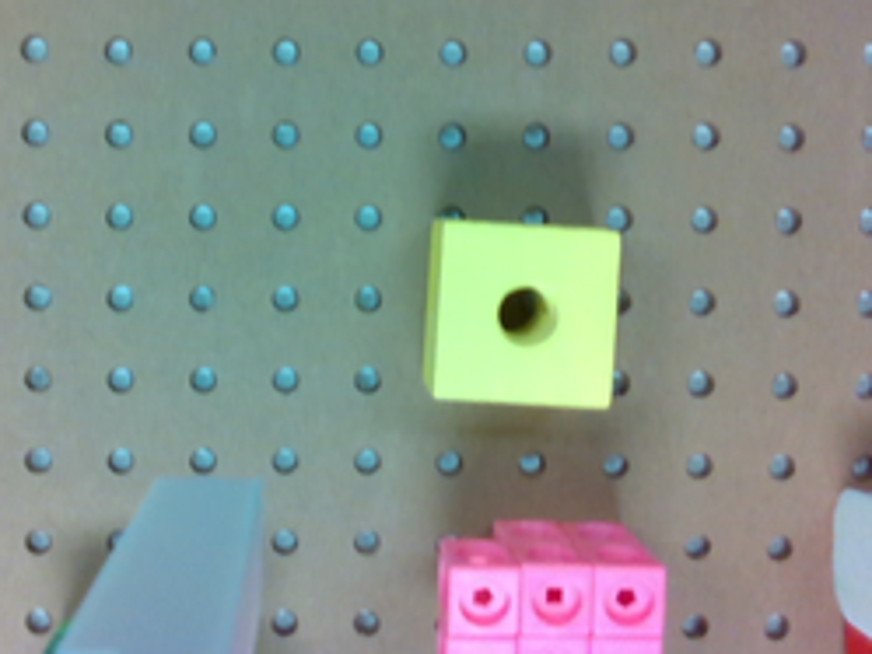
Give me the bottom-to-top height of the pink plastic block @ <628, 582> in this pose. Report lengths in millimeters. 40 mm.
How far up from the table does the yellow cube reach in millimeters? 33 mm.
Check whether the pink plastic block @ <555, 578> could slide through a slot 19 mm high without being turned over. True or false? False.
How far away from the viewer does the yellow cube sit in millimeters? 329 mm.
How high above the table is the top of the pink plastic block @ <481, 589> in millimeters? 42 mm.
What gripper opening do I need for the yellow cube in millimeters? 51 mm.
